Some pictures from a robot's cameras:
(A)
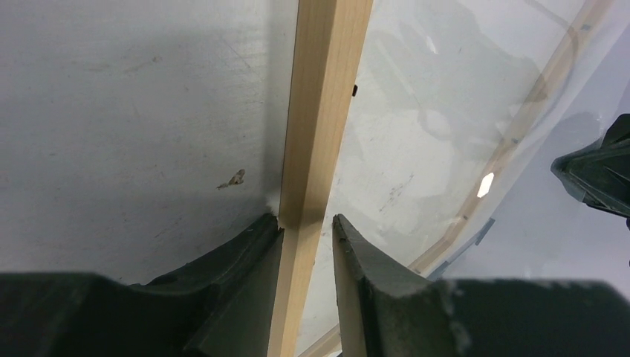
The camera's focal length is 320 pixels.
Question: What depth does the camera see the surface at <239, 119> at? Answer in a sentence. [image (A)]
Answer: The camera is separated from the surface at <239, 119> by 4.1 in.

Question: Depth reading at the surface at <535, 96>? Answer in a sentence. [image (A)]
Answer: The surface at <535, 96> lies at roughly 14.3 in from the camera.

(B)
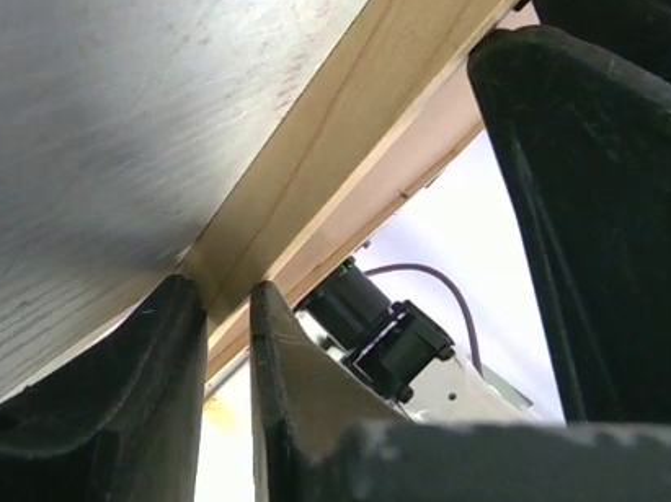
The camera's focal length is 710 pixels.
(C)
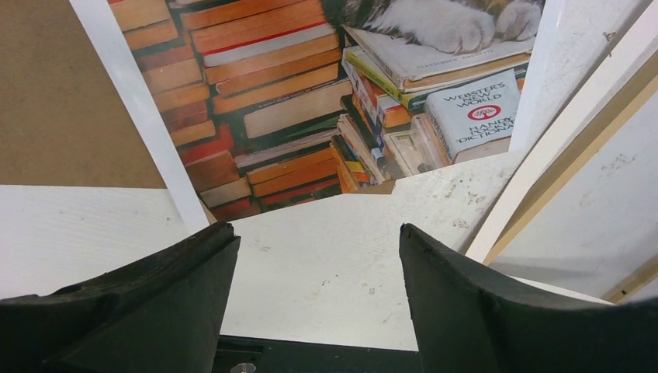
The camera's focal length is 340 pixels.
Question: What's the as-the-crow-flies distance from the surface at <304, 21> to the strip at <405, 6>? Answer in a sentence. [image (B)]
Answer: As the crow flies, the surface at <304, 21> to the strip at <405, 6> is 0.8 in.

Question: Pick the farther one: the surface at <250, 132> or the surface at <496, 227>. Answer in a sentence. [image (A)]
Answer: Between the surface at <496, 227> and the surface at <250, 132>, the one that lies farther from the camera is the surface at <496, 227>.

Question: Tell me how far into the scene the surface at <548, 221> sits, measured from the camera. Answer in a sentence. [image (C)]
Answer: Looking through the camera, the surface at <548, 221> is about 14.8 in away.

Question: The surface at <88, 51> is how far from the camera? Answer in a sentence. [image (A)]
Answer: The range from the camera to the surface at <88, 51> is 2.7 in.

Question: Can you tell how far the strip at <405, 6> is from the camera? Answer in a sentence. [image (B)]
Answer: The distance from the camera to the strip at <405, 6> comes out to 4.1 in.

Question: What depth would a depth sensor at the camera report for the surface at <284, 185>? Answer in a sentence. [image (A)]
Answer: From the lens, the surface at <284, 185> is about 5.6 in away.

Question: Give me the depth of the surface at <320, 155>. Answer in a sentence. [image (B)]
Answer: Judging by eye, the surface at <320, 155> is 4.8 in from the camera.

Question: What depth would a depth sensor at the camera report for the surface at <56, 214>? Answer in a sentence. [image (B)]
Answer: The distance from the camera to the surface at <56, 214> is 3.0 in.

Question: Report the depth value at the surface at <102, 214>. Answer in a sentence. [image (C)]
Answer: Relative to the camera, the surface at <102, 214> sits at a depth of 9.9 in.

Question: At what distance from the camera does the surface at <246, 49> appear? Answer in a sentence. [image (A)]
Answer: Seen from the camera, the surface at <246, 49> lies at a depth of 3.6 in.

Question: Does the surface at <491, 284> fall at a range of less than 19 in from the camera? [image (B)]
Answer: No

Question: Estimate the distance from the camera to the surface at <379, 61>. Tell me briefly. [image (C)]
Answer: The depth at the surface at <379, 61> is 8.9 in.

